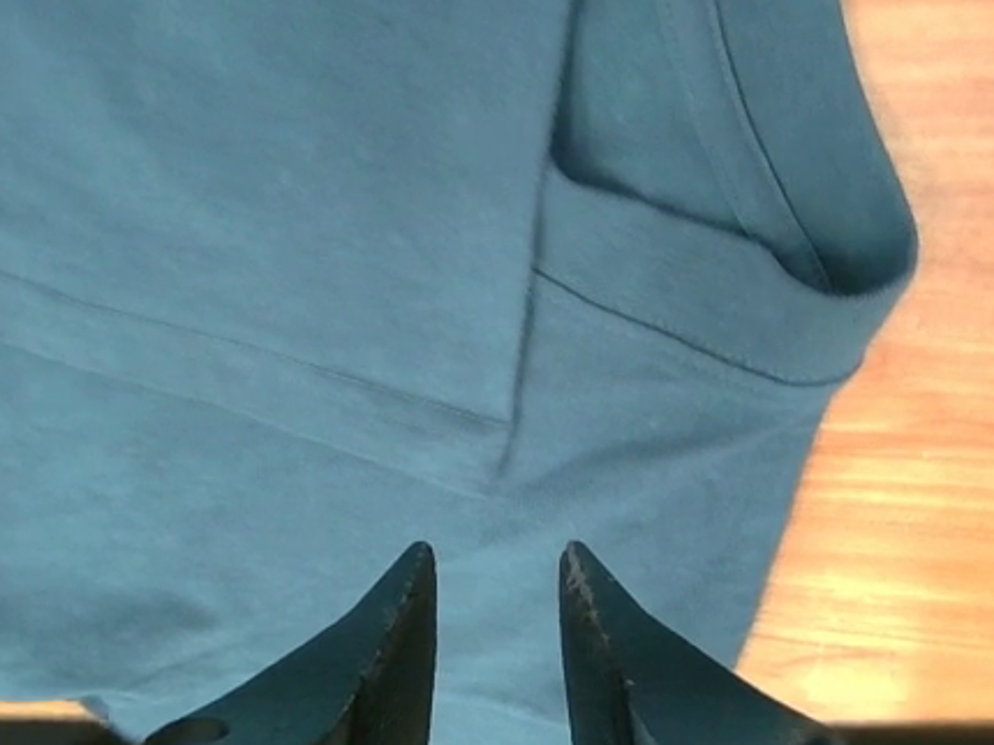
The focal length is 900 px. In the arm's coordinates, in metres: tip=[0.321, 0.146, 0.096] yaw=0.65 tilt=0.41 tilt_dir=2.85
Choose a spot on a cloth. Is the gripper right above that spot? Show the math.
Cloth: at (246, 244)
Spot straight below the gripper: (583, 360)
Error right in the picture ≈ -0.084 m
Error up in the picture ≈ 0.023 m
Picture right, in the arm's axes = (cos(yaw), sin(yaw)) = (cos(0.65), sin(0.65)) = (0.796, 0.605)
Picture up, in the arm's axes = (-sin(yaw), cos(yaw)) = (-0.605, 0.796)
Move = error right × picture right + error up × picture up = -0.084 × (0.796, 0.605) + 0.023 × (-0.605, 0.796) = (-0.081, -0.033) m
Target = tip + move = (0.321, 0.146) + (-0.081, -0.033) = (0.240, 0.113) m
Length of the move = √((-0.081)² + (-0.033)²) = 0.087 m
Lined up (within 0.02 m)? 0.087 ≥ 0.02, so no
